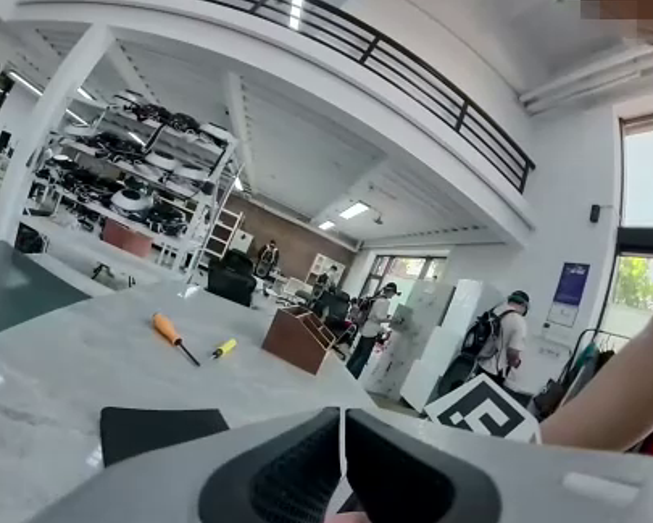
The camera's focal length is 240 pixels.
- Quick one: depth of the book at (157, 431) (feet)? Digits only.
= 0.6
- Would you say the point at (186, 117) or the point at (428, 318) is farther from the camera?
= point at (428, 318)
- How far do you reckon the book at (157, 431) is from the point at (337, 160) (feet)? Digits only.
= 12.3
